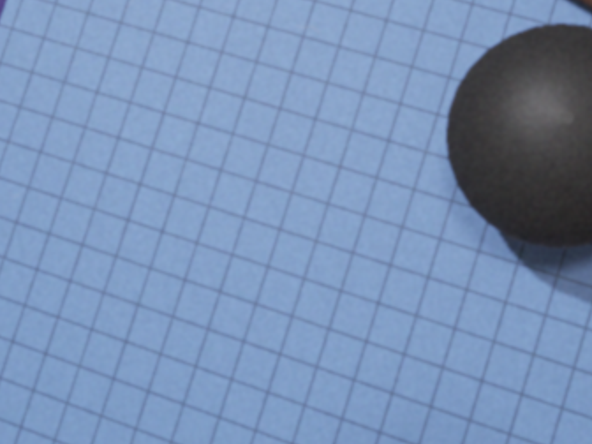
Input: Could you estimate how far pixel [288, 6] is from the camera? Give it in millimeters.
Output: Looks like 319 millimeters.
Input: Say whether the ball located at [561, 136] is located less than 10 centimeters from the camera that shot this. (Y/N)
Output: N
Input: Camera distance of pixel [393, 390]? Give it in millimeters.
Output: Looks like 303 millimeters.
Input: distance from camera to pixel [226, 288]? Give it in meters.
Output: That's 0.318 meters.
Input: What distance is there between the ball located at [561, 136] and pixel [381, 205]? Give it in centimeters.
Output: I get 8.7 centimeters.
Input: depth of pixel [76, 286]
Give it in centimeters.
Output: About 33.0 centimeters.
